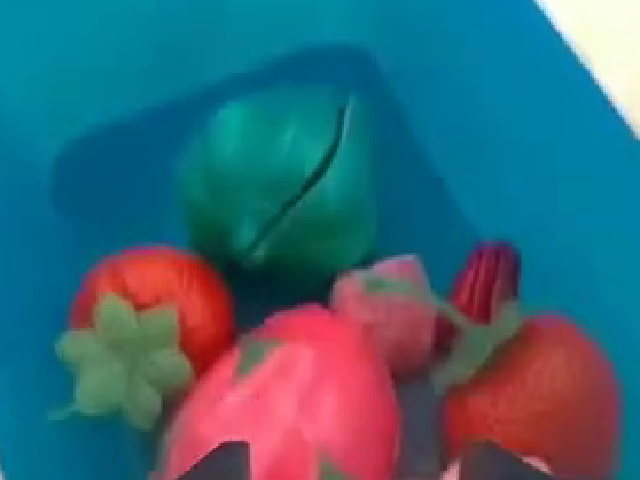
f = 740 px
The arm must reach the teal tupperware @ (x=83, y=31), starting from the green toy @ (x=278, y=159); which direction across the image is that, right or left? Left.
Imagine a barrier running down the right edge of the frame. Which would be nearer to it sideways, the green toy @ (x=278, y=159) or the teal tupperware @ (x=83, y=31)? The green toy.
